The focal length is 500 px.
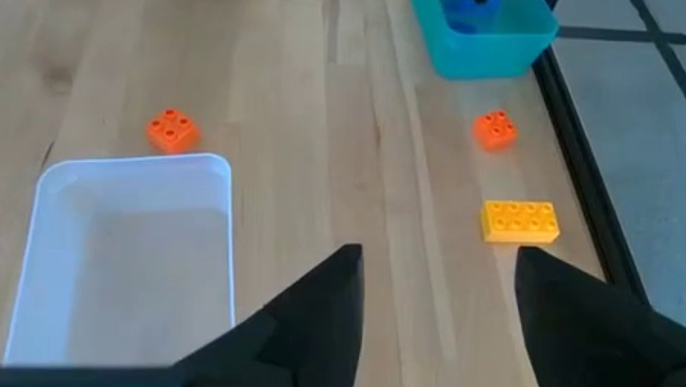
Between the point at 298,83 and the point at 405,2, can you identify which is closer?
the point at 298,83

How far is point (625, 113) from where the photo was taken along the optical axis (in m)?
1.651

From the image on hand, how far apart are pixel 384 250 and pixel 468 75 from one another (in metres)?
0.233

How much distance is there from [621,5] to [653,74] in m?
0.410

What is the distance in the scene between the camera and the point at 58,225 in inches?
14.87

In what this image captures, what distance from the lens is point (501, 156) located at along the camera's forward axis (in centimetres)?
49.1

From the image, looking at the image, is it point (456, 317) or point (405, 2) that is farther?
point (405, 2)

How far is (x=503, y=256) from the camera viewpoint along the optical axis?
1.418 feet

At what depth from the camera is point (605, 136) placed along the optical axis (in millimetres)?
1585

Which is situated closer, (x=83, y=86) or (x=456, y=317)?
(x=456, y=317)

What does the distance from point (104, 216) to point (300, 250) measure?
0.157m

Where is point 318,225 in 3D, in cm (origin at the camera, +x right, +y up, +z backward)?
(-2.0, -2.8, -43.3)

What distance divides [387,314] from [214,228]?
15.8cm

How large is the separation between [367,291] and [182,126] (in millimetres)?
216

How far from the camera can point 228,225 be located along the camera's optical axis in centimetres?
42.3

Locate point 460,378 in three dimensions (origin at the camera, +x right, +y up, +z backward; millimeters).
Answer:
(90, -141, -374)

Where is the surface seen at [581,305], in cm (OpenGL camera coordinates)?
(3.7, -1.7, -7.5)

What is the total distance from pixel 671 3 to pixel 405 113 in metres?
2.205

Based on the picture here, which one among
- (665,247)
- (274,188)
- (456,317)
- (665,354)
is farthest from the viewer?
(665,247)

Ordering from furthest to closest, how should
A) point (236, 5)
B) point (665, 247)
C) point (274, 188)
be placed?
point (665, 247)
point (236, 5)
point (274, 188)

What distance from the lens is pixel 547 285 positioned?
85mm

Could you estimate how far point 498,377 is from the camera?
1.232 feet

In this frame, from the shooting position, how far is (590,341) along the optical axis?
71 millimetres
